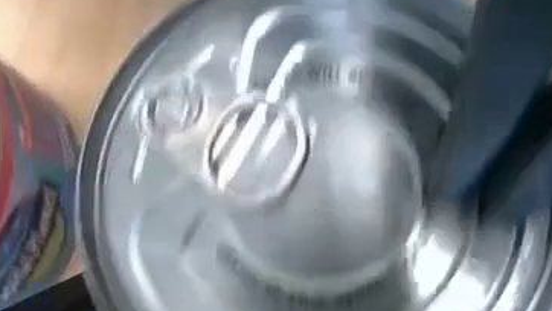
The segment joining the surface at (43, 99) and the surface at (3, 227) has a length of four centimetres.
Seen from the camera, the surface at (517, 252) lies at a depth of nine centimetres.
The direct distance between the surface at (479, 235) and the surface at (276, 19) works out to six centimetres.
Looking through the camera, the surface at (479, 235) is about nine centimetres away.
